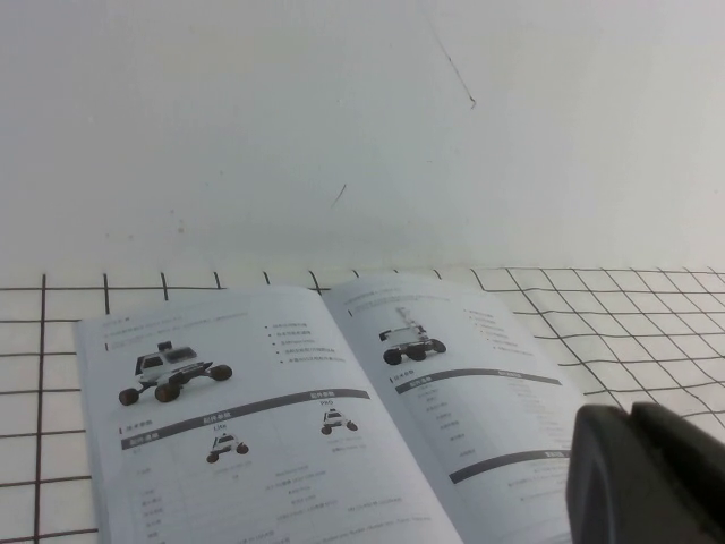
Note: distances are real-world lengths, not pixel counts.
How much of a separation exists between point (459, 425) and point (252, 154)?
0.289 m

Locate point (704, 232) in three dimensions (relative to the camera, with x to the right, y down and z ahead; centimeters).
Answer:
(45.5, -6.3, 90.7)

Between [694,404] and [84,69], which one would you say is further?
[694,404]

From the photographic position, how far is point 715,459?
91mm

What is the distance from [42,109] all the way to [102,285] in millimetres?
154

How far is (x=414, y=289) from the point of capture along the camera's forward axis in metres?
0.665

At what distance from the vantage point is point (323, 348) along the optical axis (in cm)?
55.7

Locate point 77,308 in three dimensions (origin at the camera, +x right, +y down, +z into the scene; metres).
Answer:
(-0.227, 0.023, 0.559)

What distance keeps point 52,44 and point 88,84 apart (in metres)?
0.036

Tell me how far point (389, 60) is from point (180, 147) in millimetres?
193

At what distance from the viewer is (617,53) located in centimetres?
67.7

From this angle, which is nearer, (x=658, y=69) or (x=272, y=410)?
(x=272, y=410)

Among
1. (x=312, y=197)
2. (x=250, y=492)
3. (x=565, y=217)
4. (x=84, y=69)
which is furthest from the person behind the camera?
(x=565, y=217)

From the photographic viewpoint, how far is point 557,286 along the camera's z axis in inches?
31.61

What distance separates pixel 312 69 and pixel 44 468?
362 mm

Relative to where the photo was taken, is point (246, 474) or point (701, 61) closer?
point (246, 474)

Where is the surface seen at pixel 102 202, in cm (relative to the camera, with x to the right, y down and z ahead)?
(-21.2, -6.5, 57.2)

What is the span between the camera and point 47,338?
524mm

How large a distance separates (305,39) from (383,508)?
0.364m

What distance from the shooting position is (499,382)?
0.574 meters

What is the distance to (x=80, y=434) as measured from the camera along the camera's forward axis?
0.456 metres

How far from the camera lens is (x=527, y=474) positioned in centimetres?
48.4

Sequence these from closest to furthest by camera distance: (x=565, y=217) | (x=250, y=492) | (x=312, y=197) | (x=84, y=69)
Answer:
(x=250, y=492)
(x=84, y=69)
(x=312, y=197)
(x=565, y=217)
